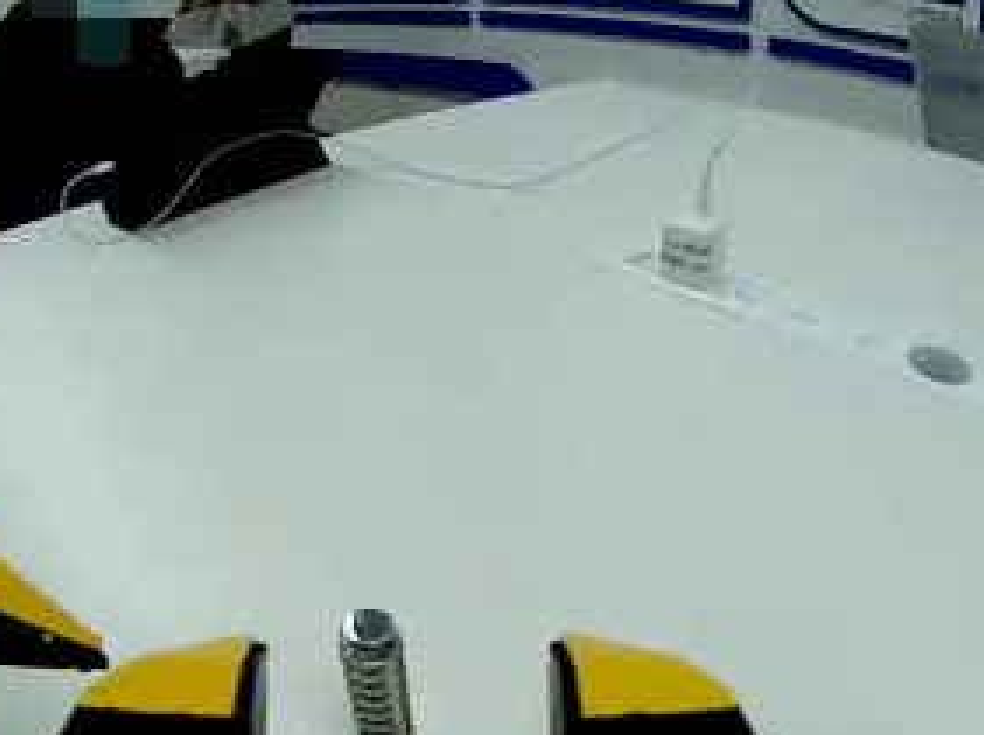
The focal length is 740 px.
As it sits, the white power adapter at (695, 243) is 4 centimetres tall.
